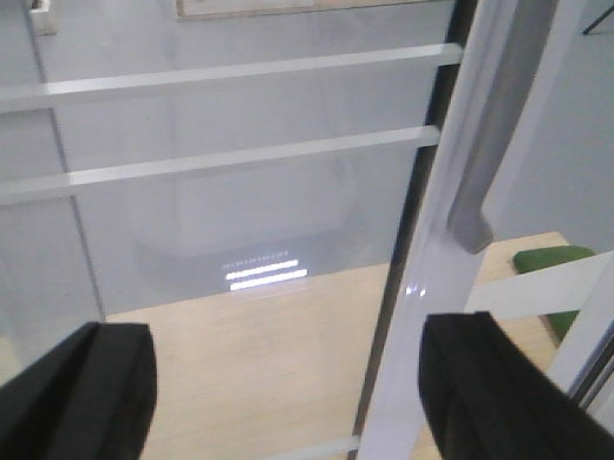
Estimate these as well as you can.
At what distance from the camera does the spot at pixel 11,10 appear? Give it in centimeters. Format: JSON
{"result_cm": 29.9}
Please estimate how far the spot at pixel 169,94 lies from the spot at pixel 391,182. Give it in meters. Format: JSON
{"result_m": 0.189}
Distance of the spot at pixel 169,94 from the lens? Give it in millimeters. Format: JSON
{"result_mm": 359}
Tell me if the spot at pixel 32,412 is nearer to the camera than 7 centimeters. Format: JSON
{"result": false}
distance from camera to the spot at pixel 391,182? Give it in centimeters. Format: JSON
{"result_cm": 46.0}
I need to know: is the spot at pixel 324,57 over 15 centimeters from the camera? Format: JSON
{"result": true}
